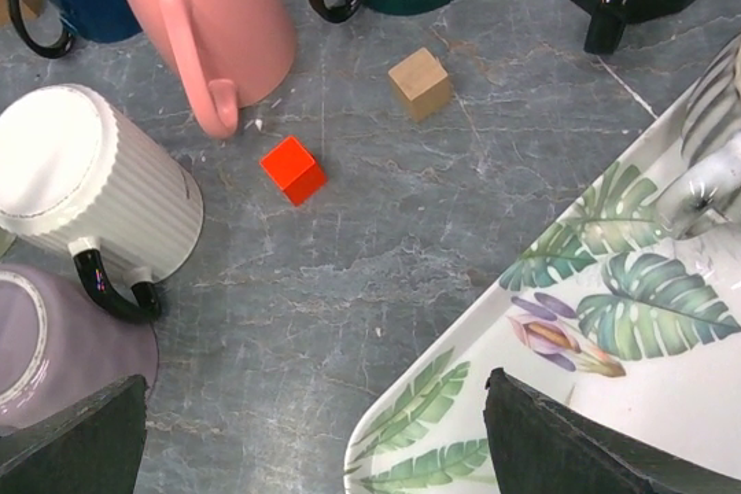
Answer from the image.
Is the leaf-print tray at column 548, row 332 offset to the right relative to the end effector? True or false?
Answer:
True
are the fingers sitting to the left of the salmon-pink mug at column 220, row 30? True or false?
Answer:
False
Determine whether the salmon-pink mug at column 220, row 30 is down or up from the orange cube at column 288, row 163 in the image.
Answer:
Up
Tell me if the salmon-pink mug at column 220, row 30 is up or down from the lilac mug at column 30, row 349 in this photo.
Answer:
Up
